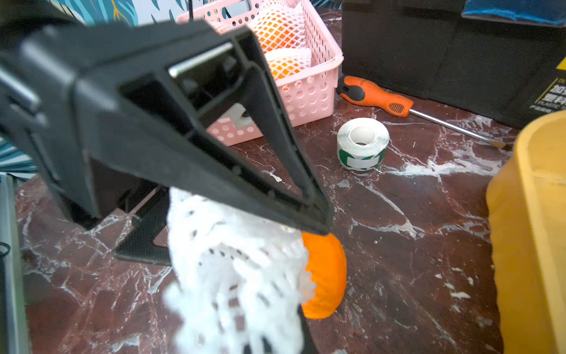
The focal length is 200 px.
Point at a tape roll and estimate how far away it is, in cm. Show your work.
Position in the image: (362, 134)
Endpoints: (363, 117), (363, 170)
Span in the image = 170 - 117 = 53 px
Physical span: about 5.9 cm
Distance from the camera = focal length * physical span / span in the image = 200 * 5.9 / 53 = 22.3 cm
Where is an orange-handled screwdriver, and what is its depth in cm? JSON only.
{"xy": [356, 90], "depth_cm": 26.6}
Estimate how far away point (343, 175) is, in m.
0.235
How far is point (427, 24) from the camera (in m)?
0.201
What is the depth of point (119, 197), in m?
0.081
